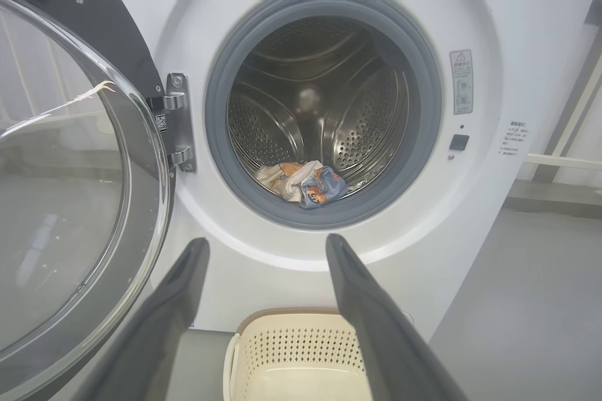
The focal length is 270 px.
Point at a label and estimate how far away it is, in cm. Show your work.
Location: (461, 60)
Opposite edges: (460, 51), (464, 113)
Span in the image = √((464 - 460)² + (113 - 51)²) = 62 px
Real span ≈ 7.9 cm
Depth = focal length · real span / span in the image = 270 · 7.9 / 62 = 34.4 cm
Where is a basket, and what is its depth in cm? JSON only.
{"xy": [293, 354], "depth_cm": 57.5}
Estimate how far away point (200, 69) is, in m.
0.39
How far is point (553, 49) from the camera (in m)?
0.30
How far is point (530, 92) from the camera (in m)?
0.33
